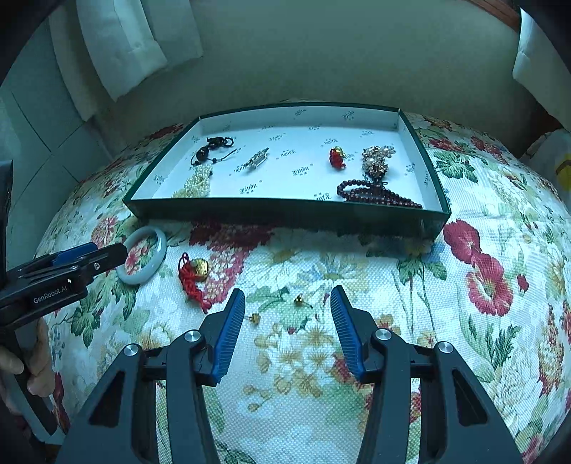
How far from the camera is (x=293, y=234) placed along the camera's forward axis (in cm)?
18.5

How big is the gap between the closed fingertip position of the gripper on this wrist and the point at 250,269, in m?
0.053

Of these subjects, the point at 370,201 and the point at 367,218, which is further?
the point at 370,201

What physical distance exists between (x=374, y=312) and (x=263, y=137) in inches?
10.62

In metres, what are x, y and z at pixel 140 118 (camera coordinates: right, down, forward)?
(-0.442, -0.361, 0.470)

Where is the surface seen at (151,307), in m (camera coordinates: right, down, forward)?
(-0.120, 0.061, 0.160)

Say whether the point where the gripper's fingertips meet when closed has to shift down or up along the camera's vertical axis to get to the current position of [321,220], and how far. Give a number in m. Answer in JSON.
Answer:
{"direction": "up", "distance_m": 0.051}

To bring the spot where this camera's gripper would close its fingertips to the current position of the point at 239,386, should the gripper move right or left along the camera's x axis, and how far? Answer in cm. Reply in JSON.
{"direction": "left", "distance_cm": 3.3}

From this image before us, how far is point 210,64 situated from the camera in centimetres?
36.3

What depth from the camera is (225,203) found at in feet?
0.571

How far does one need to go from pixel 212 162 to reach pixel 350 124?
0.684 feet

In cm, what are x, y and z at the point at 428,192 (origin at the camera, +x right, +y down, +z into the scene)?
(13.4, -4.4, 17.6)

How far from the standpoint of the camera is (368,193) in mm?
193

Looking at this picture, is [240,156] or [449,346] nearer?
[449,346]

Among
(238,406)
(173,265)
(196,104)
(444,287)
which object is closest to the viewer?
(238,406)

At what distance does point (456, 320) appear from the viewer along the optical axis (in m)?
0.119

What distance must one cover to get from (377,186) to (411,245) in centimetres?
6.2

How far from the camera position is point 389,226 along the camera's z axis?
160mm

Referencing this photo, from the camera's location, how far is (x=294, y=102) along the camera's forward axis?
0.285 metres

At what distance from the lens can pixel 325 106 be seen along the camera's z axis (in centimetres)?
27.8

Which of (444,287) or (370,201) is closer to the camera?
(444,287)

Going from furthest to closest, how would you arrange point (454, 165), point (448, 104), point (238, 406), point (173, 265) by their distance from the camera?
point (448, 104)
point (454, 165)
point (173, 265)
point (238, 406)

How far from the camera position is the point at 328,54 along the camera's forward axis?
1.083ft

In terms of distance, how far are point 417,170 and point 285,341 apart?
0.701ft

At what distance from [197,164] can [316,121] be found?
185 millimetres

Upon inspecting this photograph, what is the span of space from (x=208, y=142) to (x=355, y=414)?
0.361 m

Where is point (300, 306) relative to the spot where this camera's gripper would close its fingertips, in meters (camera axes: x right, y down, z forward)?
(0.007, 0.011, 0.019)
